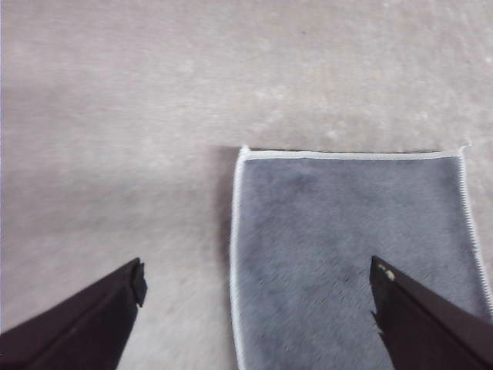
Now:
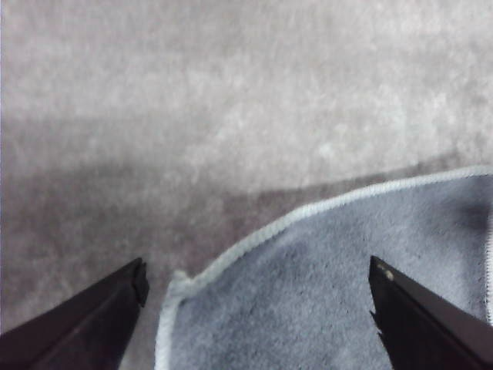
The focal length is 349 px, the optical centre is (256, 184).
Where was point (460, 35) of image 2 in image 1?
[439, 78]
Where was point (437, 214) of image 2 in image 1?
[421, 183]
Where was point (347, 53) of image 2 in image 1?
[346, 87]
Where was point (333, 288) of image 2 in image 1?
[335, 205]
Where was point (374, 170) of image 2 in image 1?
[367, 149]
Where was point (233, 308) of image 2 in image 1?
[274, 198]
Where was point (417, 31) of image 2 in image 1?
[399, 76]
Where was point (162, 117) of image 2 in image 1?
[244, 109]
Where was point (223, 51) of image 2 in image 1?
[273, 84]
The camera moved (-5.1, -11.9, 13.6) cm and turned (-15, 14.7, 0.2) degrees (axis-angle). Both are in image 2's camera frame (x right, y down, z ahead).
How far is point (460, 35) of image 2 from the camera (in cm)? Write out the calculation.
Match in image 1: (439, 78)
Lens distortion: small
Without the rotation = (439, 78) rotated by (15, -14.7, -0.2) degrees = (350, -17)
Parallax in x = 350 - 460 = -110 px
Pixels from centre = 350 - 256 = 94 px
Depth = (focal length · move right - pixels from centre · move ahead) / parallax = (349 · (-5.1) - 94 · 13.6) / (-110) = (-1779.9 - 1278.4) / (-110) = -3058.3 / (-110) = 27.8 cm
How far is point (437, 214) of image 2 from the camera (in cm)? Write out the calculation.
Match in image 1: (421, 183)
Lens distortion: small
Without the rotation = (421, 183) rotated by (15, -14.7, -0.2) degrees = (324, 92)
Parallax in y = 92 - 214 = -122 px
Pixels from centre = 92 - 184 = -92 px
Depth = (focal length · move down - pixels from centre · move ahead) / parallax = (349 · (-11.9) - (-92) · 13.6) / (-122) = (-4153.1 - (-1251.2)) / (-122) = -2901.9 / (-122) = 23.8 cm
